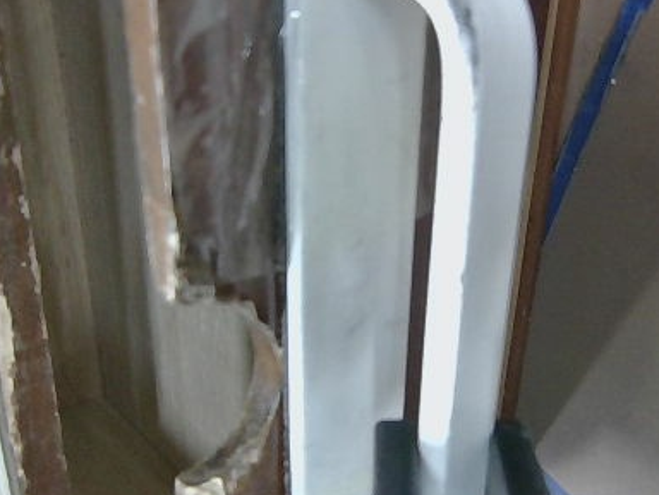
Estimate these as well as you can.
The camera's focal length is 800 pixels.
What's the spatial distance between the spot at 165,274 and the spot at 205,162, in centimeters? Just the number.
2.0
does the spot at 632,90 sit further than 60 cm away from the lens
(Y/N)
N
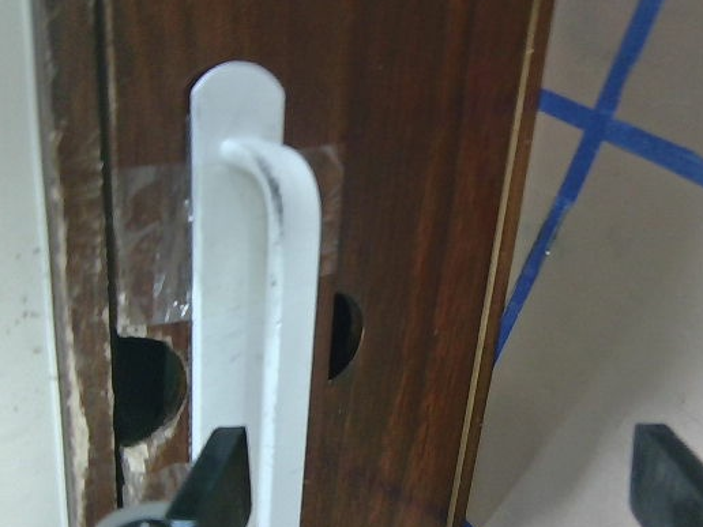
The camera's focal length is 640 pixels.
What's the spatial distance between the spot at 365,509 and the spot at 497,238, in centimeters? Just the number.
14.1
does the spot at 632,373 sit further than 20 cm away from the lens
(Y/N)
Y
